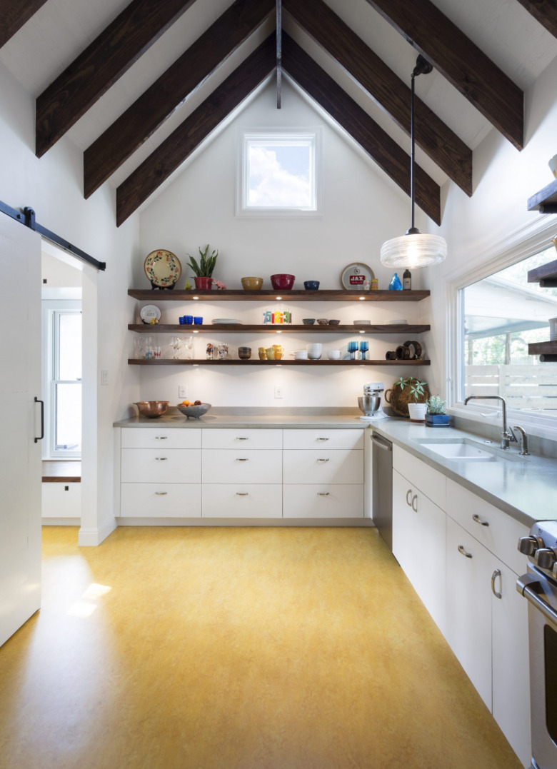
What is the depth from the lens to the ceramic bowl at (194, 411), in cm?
379.3
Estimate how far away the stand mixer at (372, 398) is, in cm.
382.2
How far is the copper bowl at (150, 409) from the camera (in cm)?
381.8
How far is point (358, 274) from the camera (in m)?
4.145
